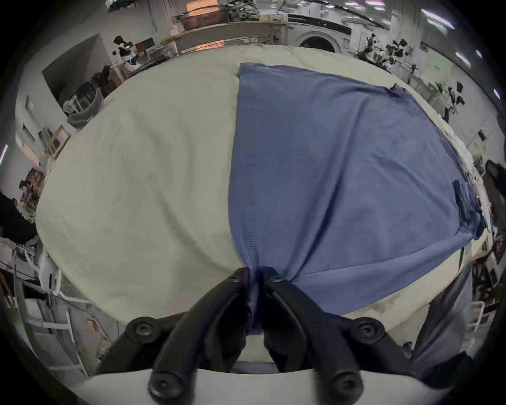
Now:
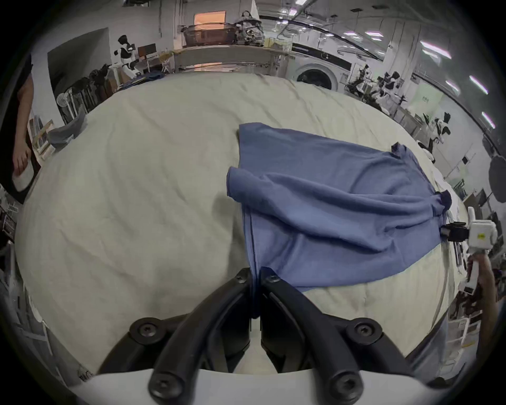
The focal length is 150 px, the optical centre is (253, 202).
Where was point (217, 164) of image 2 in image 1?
[219, 91]
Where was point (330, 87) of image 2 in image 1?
[332, 51]
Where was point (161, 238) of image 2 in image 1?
[171, 135]
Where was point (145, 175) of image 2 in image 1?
[162, 108]
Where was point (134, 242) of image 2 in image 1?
[149, 144]
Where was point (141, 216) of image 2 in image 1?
[157, 128]
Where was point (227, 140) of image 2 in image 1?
[227, 80]
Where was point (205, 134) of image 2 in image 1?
[209, 79]
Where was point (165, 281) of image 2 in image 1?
[169, 159]
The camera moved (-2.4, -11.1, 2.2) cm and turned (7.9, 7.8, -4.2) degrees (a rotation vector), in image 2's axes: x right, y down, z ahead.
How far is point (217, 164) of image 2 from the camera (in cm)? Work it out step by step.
Same point in image 1: (219, 91)
Lens distortion: too large to triangulate
Estimated depth ~ 19.8 cm
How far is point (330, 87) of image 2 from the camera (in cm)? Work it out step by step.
Same point in image 1: (332, 51)
Lens distortion: too large to triangulate
Estimated depth ~ 102.5 cm
